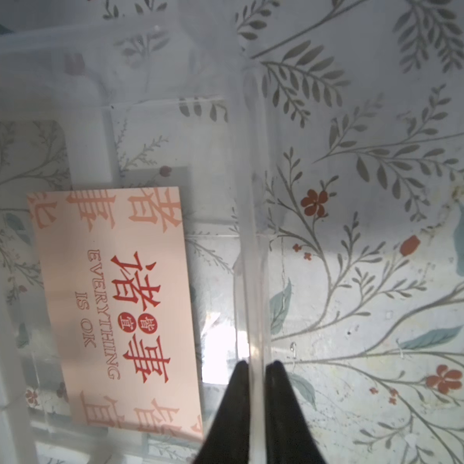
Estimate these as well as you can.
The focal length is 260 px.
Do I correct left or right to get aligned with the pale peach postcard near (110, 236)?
left
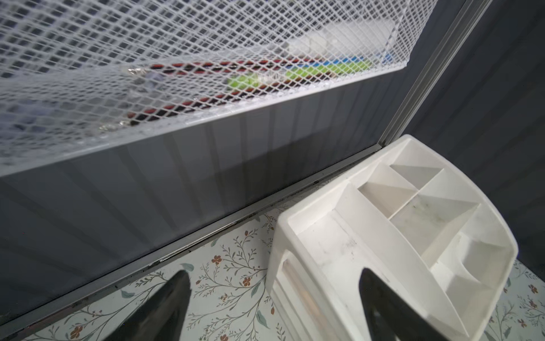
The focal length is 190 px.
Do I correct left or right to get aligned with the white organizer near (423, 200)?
right
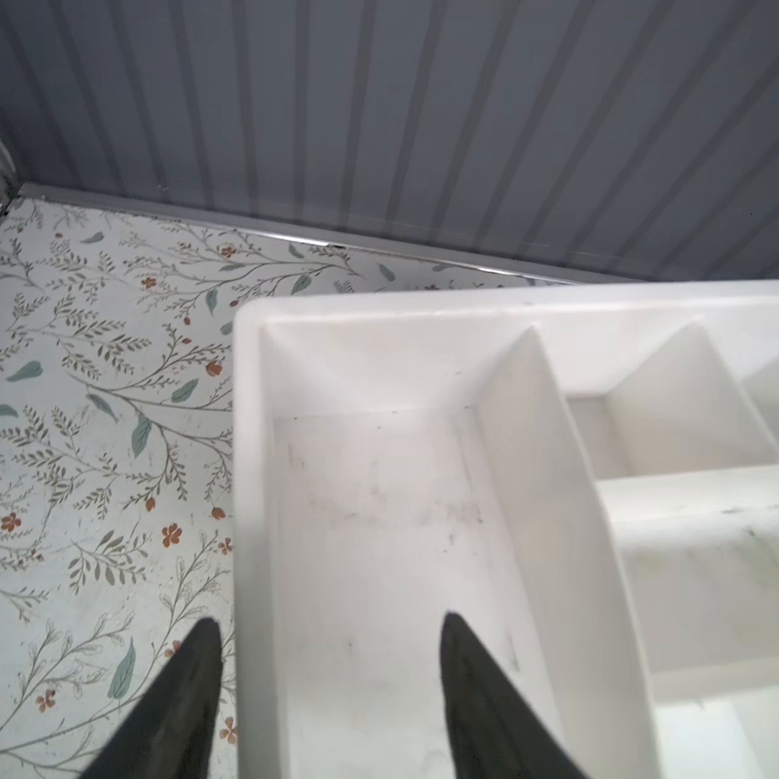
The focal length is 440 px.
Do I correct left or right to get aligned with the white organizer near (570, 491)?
right
